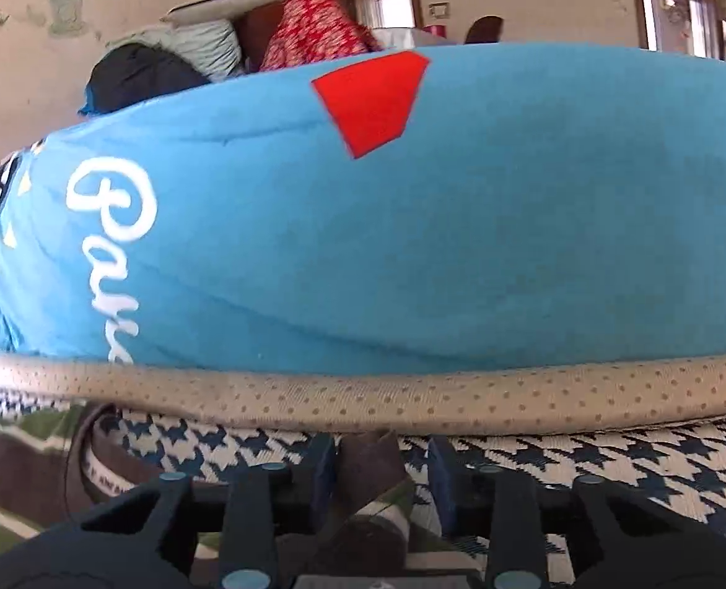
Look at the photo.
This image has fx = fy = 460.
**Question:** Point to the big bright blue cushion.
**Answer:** (440, 237)

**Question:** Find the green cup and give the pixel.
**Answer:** I can't find the green cup in this picture.

